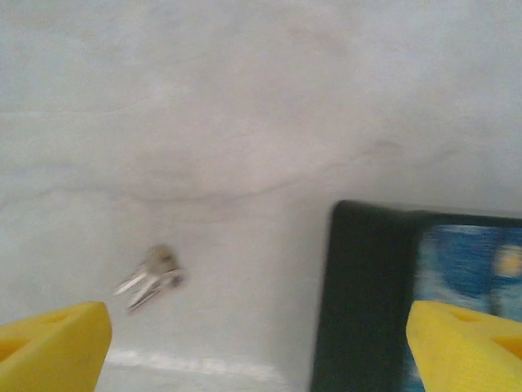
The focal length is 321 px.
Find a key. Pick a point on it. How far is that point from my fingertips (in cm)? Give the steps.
Where the fingertips would meet: at (258, 318), depth ≈ 9.3 cm
Key: at (150, 278), depth ≈ 19.5 cm
Ahead = object depth - fingertip depth = 19.5 - 9.3 = 10.2 cm
Right of the fingertips ≈ -6.5 cm
Down from the fingertips ≈ 1.5 cm
Straight-line distance = sqrt(ahead^2 + right^2 + down^2) = sqrt(10.2^2 + (-6.5)^2 + 1.5^2) = 12.2 cm
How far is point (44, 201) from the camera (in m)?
0.176
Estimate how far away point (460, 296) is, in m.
0.149
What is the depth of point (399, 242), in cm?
14.8
